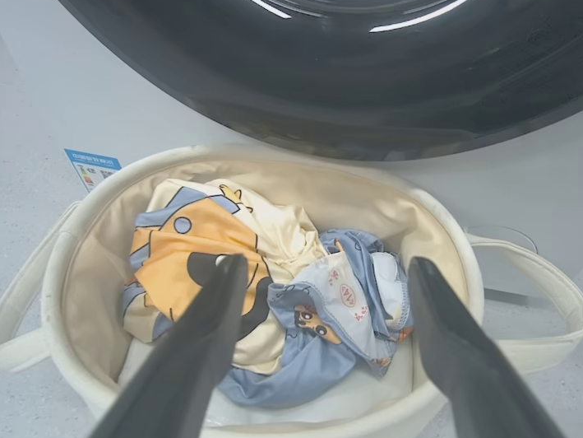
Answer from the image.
Prompt: Give me the range from the camera to the blue sticker at pixel <94, 166>. No need to be exact. Say it as you would aloud.
Response: Twenty inches

Prompt: Measure the straight-line distance from the blue sticker at pixel <94, 166> to the clothes at pixel <349, 297>. No need to be exact. Say it as you would aloud.
Response: Fourteen inches

Prompt: Which is the closer of the two, the washing machine door at pixel <390, 76> or the spot at <527, 152>?
Response: The washing machine door at pixel <390, 76>

Prompt: Please tell me the depth of the clothes at pixel <349, 297> as seen from the camera. No need to be exact. Say it as you would aloud.
Response: Thirteen inches

Prompt: What's the depth to the spot at <576, 109>? No need to be exact. Say it as you would aloud.
Response: Ten inches

